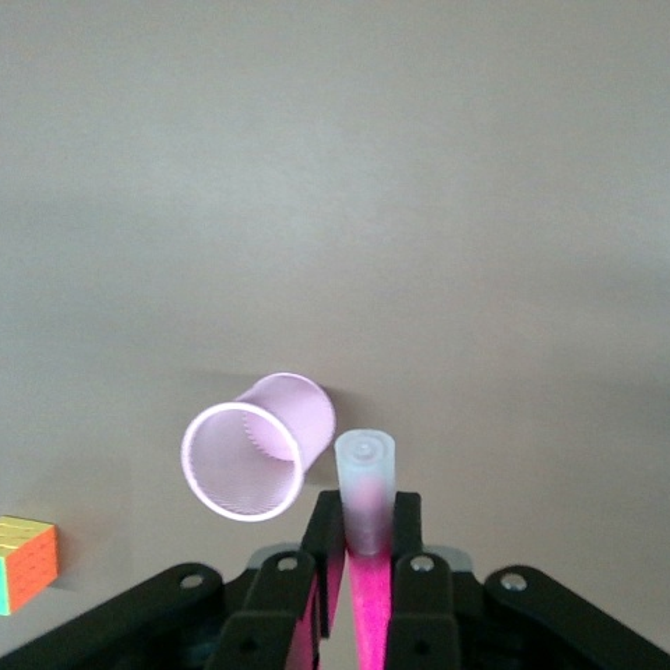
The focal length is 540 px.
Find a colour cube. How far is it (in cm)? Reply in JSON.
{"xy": [9, 564], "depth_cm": 48.2}
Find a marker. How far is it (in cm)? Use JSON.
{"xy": [366, 482], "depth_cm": 14.1}
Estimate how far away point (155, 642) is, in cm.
9.8
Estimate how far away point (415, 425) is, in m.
0.458
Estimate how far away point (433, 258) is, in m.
0.428
